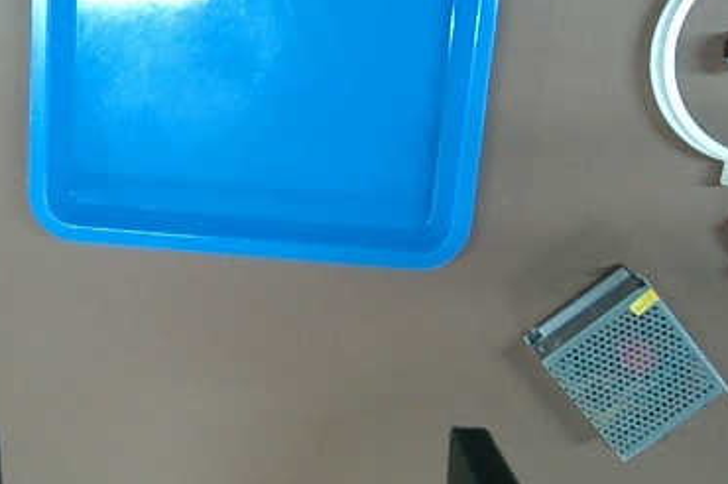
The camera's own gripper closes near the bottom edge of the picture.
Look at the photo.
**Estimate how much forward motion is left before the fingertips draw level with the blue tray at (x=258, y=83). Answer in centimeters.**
42.9 cm.

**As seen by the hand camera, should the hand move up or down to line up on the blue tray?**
Up.

